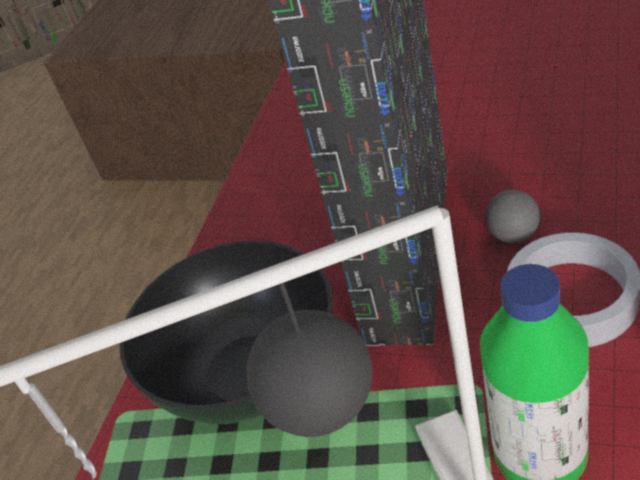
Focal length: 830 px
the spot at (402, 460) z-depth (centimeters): 56
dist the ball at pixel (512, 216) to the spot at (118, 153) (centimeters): 152
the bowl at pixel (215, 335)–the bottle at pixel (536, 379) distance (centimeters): 30
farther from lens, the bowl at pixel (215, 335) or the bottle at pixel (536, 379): bowl
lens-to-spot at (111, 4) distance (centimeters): 202
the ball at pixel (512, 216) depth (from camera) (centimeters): 65
